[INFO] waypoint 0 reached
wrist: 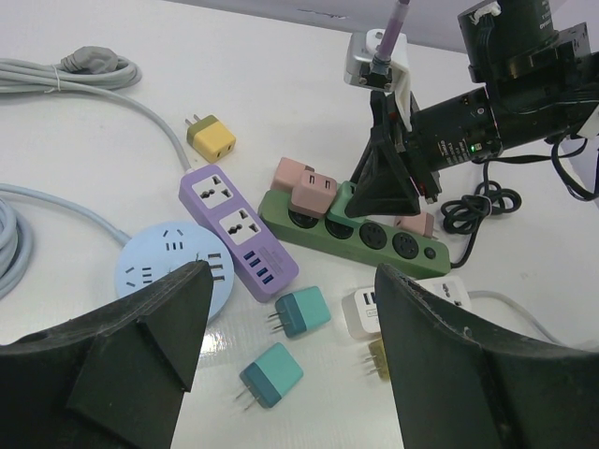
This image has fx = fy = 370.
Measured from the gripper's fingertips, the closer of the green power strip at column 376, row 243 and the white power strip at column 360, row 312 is the white power strip.
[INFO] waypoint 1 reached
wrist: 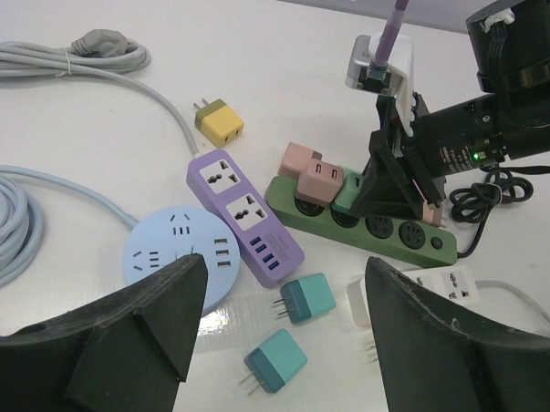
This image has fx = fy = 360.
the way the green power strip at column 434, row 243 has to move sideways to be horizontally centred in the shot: left.
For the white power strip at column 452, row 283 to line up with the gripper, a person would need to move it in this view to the left.
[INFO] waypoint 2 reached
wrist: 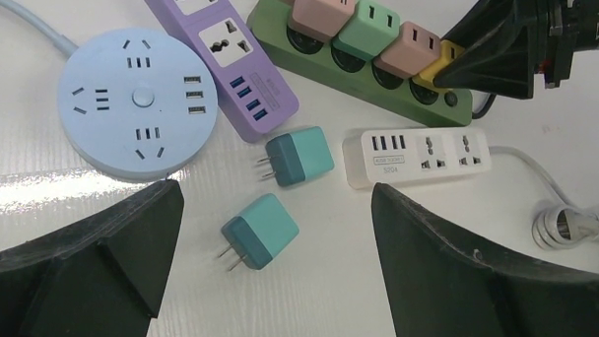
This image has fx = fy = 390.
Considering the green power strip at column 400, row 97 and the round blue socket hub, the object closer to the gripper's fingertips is the round blue socket hub.
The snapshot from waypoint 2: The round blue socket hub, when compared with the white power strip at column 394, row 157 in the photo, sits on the left.
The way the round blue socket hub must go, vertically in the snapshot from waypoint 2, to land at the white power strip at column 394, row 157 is down.
